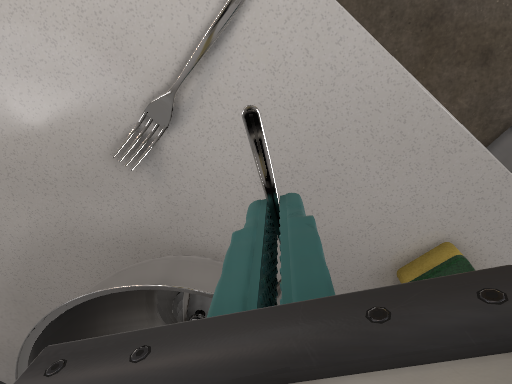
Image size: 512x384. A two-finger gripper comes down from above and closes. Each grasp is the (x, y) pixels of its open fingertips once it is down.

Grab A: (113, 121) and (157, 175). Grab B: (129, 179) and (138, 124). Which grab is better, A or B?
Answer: A

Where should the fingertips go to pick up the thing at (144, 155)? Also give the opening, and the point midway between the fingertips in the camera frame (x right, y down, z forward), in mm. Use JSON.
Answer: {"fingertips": [[116, 131], [157, 162]], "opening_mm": 46, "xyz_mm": [-112, -42, 307]}

